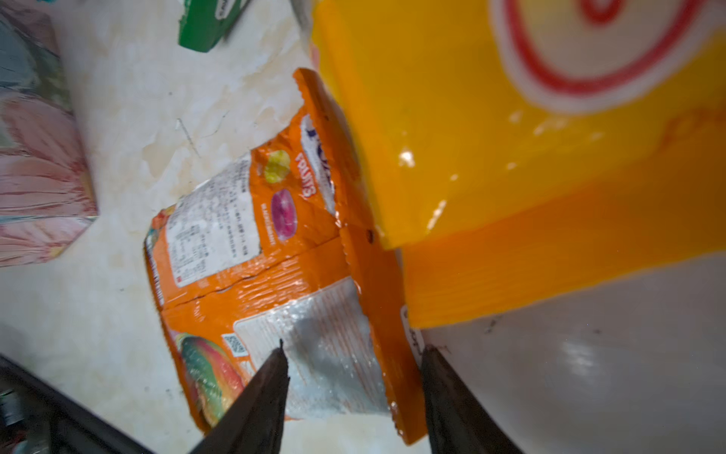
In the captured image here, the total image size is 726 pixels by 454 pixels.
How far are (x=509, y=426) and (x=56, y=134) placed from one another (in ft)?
1.189

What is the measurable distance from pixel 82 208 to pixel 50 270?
13.4 cm

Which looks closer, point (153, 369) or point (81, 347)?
point (153, 369)

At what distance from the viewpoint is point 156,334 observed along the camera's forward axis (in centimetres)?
19.5

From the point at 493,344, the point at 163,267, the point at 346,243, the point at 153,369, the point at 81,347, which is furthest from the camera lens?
the point at 81,347

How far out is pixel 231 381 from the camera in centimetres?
11.6

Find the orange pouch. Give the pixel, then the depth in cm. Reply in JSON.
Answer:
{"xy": [243, 235], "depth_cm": 10.2}

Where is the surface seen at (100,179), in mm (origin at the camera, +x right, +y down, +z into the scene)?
(-222, -29, 223)

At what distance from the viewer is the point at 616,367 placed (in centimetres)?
8.3

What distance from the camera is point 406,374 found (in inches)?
3.16

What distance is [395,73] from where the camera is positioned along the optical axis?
0.047m

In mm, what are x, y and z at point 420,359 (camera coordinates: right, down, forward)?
(23, 45, 85)

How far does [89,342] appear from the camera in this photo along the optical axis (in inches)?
9.61

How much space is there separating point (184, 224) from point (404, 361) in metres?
0.110

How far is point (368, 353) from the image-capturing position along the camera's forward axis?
8.2 centimetres

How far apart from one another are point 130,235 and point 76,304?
12.6cm

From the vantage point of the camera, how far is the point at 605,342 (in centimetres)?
8.3

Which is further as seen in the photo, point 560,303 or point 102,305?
point 102,305
